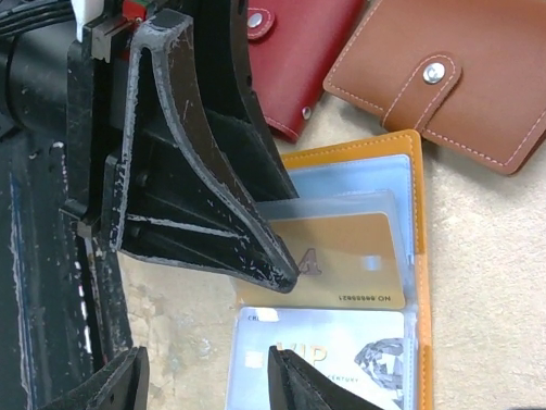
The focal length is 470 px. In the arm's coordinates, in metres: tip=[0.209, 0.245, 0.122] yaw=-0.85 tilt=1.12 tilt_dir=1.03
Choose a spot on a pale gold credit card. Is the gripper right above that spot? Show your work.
Pale gold credit card: at (342, 247)
Spot straight below the gripper: (325, 380)
Gap right in the picture ≈ 0.026 m
Gap up in the picture ≈ 0.054 m
Picture right, in the arm's axes = (cos(yaw), sin(yaw)) = (cos(-0.85), sin(-0.85)) = (0.660, -0.751)
Picture up, in the arm's axes = (-sin(yaw), cos(yaw)) = (0.751, 0.660)
Move = gap right * picture right + gap up * picture up = 0.026 * (0.660, -0.751) + 0.054 * (0.751, 0.660) = (0.058, 0.016) m
New position = tip + move = (0.209, 0.245) + (0.058, 0.016) = (0.267, 0.261) m
Length of the move = sqrt(0.058^2 + 0.016^2) = 0.060 m
Lined up (within 0.02 m)? 0.060 >= 0.02, so no
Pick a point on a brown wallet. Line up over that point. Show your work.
Brown wallet: at (469, 64)
Spot straight below the gripper: (325, 380)
Gap right in the picture ≈ 0.088 m
Gap up in the picture ≈ 0.135 m
Picture right, in the arm's axes = (cos(yaw), sin(yaw)) = (cos(-0.85), sin(-0.85)) = (0.660, -0.751)
Picture up, in the arm's axes = (-sin(yaw), cos(yaw)) = (0.751, 0.660)
Move = gap right * picture right + gap up * picture up = 0.088 * (0.660, -0.751) + 0.135 * (0.751, 0.660) = (0.159, 0.023) m
New position = tip + move = (0.209, 0.245) + (0.159, 0.023) = (0.368, 0.268) m
Length of the move = sqrt(0.159^2 + 0.023^2) = 0.161 m
Already lined up (within 0.02 m)? 0.161 >= 0.02, so no
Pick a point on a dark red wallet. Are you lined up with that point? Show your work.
Dark red wallet: at (300, 21)
Spot straight below the gripper: (325, 380)
Gap right in the picture ≈ 0.011 m, ignoring height (the point only appears left of the landing spot because of the viewpoint)
Gap up in the picture ≈ 0.194 m
Picture right, in the arm's axes = (cos(yaw), sin(yaw)) = (cos(-0.85), sin(-0.85)) = (0.660, -0.751)
Picture up, in the arm's axes = (-sin(yaw), cos(yaw)) = (0.751, 0.660)
Move = gap right * picture right + gap up * picture up = 0.011 * (0.660, -0.751) + 0.194 * (0.751, 0.660) = (0.153, 0.120) m
New position = tip + move = (0.209, 0.245) + (0.153, 0.120) = (0.362, 0.365) m
Length of the move = sqrt(0.153^2 + 0.120^2) = 0.194 m
Lined up (within 0.02 m)? 0.194 >= 0.02, so no
